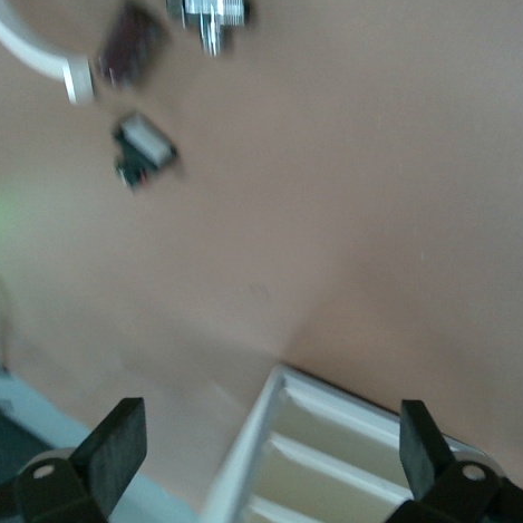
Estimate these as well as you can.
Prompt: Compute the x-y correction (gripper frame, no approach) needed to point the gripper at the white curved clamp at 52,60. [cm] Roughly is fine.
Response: 19 cm to the left, then 21 cm up

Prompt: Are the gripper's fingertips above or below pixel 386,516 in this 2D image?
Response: above

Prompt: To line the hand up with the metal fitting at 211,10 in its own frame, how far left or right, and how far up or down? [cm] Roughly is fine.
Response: 5 cm to the left, then 23 cm up

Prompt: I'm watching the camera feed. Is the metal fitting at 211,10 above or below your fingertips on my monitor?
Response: above

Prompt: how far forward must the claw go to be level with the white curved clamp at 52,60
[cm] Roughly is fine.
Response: 21 cm

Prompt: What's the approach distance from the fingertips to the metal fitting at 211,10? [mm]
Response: 158 mm

